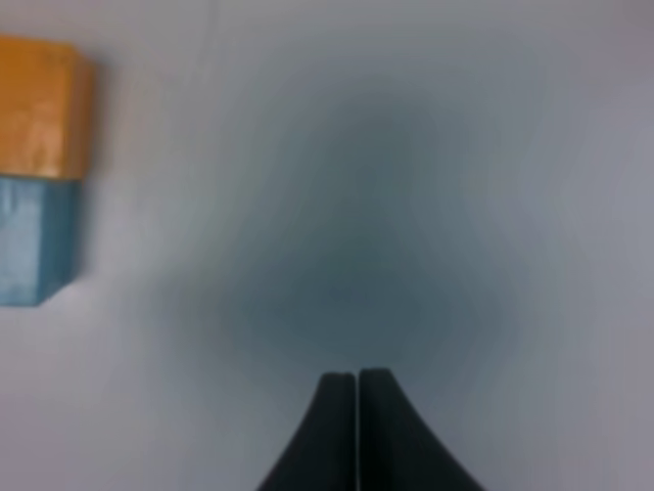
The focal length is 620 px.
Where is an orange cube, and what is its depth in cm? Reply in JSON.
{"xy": [40, 107], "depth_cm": 18.8}
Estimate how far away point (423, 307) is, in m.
0.250
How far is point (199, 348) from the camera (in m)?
0.237
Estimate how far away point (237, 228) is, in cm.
23.5
